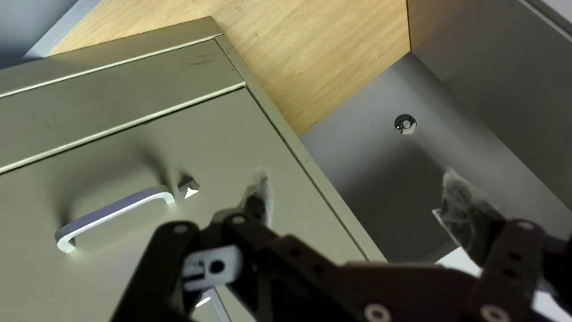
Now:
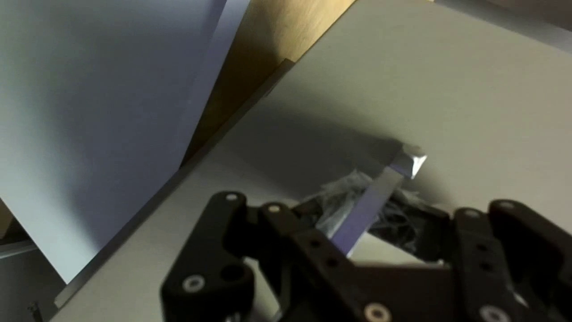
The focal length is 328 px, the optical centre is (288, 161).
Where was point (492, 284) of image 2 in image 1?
on the gripper
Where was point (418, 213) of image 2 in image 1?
on the gripper
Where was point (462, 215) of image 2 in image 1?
on the gripper
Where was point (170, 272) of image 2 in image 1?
on the gripper
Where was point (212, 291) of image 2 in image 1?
on the gripper
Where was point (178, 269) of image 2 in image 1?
on the gripper
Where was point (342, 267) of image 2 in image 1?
on the gripper
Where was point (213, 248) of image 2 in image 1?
on the gripper
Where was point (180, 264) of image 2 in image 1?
on the gripper
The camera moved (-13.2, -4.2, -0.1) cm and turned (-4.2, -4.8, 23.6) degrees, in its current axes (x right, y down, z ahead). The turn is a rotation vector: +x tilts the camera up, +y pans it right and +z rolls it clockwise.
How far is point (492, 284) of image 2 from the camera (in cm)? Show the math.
In image 1: it moves with the camera, so can't triangulate
Depth ≈ 7.6 cm
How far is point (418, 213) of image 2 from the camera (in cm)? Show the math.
In image 1: it moves with the camera, so can't triangulate
Depth ≈ 12.3 cm
